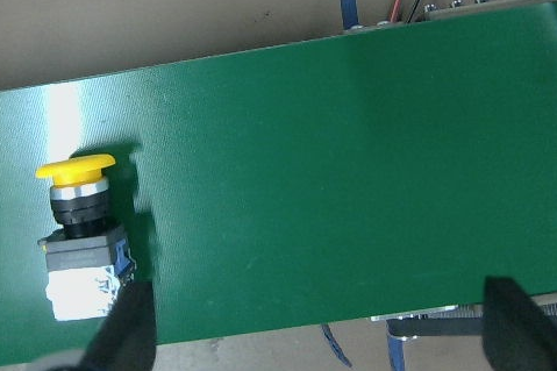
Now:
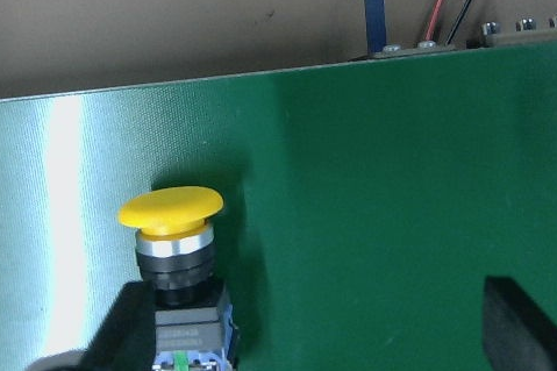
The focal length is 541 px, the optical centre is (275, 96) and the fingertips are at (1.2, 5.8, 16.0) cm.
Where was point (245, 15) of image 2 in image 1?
[247, 15]
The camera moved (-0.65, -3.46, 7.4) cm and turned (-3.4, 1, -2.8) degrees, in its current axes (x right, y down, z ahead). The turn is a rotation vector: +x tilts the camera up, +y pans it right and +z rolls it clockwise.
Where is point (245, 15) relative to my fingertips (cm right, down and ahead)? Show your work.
Match in image 1: (247, 15)
Lens distortion: small
Corrected for the turn = (247, 15) rotated by (3.4, -1, 2.8) degrees = (242, -20)
Shift in y = -20 - 15 = -35 px
Pixels from centre = -20 - 96 = -116 px
Depth = (focal length × move down - pixels from centre × move ahead) / shift = (541 × (-3.46) - (-116) × 7.4) / (-35) = (-1871.86 - (-858.4)) / (-35) = -1013.46 / (-35) = 29.0 cm
Right of the camera = (x - centre x) × depth / focal length = (245 - 275) × 29.0 / 541 = -1.6 cm
Down from the camera = (y - centre y) × depth / focal length = (15 - 96) × 29.0 / 541 = -4.3 cm
Offset = (right, down, depth) - fingertips = (-1.6, -4.3, 29.0) - (1.2, 5.8, 16.0) = (-2.8, -10.1, 13.0) cm
Between the fingers? no
